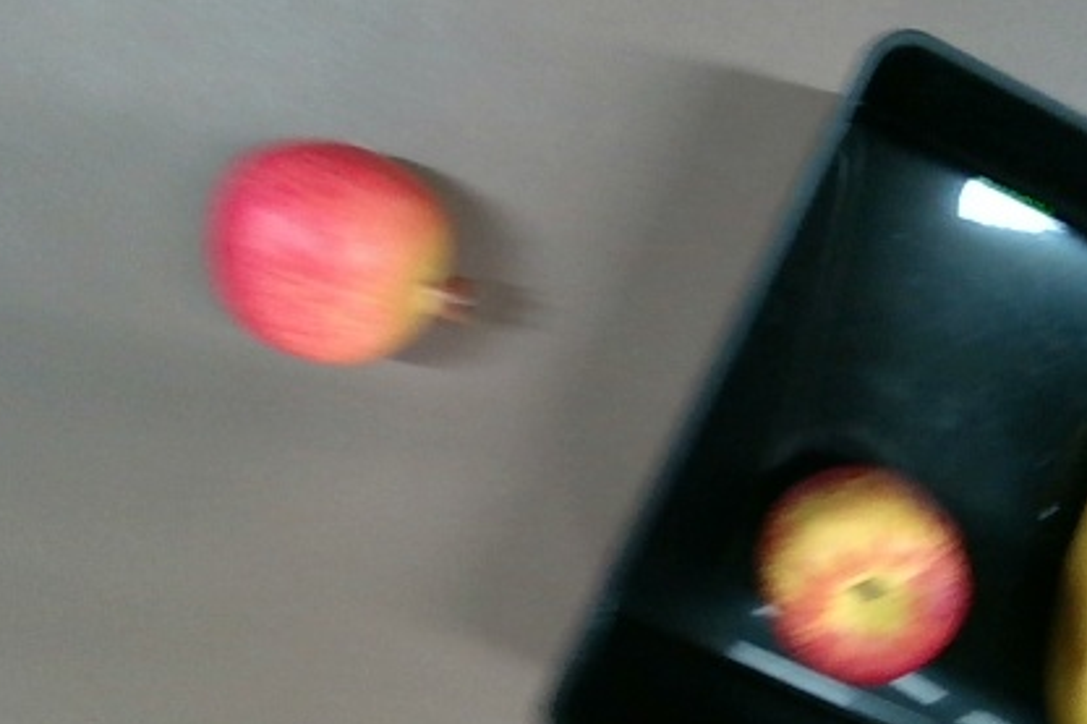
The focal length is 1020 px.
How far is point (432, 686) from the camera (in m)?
0.428
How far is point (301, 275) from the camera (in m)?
0.324
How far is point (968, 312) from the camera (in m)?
0.388
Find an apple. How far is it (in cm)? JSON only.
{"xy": [863, 565], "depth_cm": 34.2}
